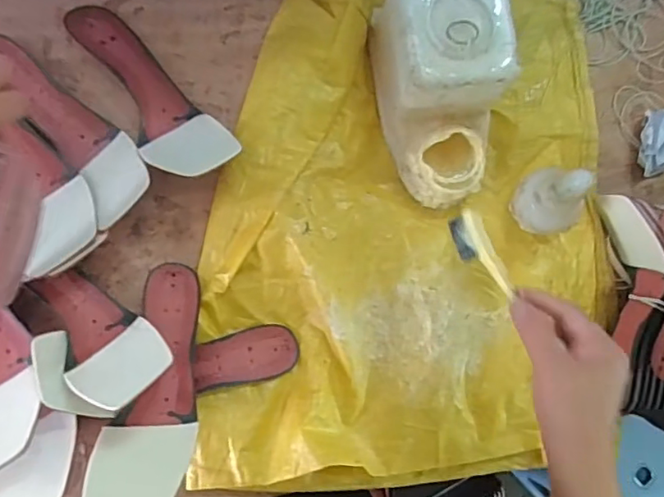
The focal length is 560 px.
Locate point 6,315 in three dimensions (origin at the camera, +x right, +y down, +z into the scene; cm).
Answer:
(-31.0, 6.4, 53.1)

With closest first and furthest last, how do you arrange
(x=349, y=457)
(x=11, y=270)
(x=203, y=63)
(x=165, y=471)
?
(x=11, y=270), (x=165, y=471), (x=349, y=457), (x=203, y=63)

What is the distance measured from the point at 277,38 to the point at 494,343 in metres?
0.39

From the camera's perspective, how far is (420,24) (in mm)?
513

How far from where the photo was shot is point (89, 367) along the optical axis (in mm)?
496

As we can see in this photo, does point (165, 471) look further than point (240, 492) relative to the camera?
No

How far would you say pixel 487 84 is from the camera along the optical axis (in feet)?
1.67

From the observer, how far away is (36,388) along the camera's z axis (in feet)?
1.62

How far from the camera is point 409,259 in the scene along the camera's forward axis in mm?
595

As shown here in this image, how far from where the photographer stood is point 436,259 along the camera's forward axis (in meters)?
0.60

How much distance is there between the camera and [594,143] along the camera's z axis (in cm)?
62.9

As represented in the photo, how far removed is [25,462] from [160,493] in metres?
0.14

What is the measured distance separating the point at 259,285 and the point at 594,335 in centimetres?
31.6

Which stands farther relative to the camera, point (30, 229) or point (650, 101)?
point (650, 101)

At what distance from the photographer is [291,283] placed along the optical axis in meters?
0.57

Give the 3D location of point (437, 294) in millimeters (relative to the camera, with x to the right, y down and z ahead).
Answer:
(111, 48, 587)

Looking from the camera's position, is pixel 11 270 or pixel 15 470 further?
pixel 15 470

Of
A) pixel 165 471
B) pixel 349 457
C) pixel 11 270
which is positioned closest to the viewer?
pixel 11 270

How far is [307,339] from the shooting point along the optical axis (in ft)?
1.90

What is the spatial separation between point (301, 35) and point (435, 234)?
0.25m

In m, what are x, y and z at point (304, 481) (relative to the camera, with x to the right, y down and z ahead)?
(-0.028, 0.240, 0.568)

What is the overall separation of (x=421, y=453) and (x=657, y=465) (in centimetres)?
76.4

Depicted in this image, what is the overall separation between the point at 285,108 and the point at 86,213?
0.22m
